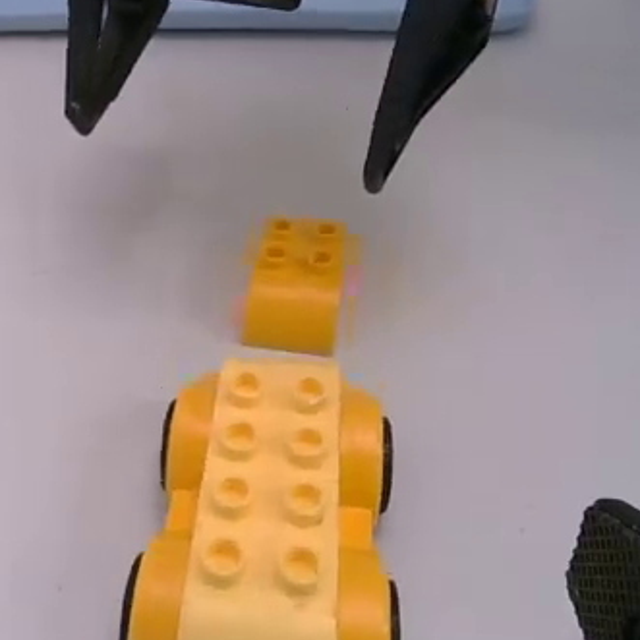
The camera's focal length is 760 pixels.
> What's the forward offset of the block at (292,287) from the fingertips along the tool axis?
I'd say 15.6 centimeters.
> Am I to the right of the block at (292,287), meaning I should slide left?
no
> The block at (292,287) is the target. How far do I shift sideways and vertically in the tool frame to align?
The gripper should go 2.7 centimeters right and 4.4 centimeters down.
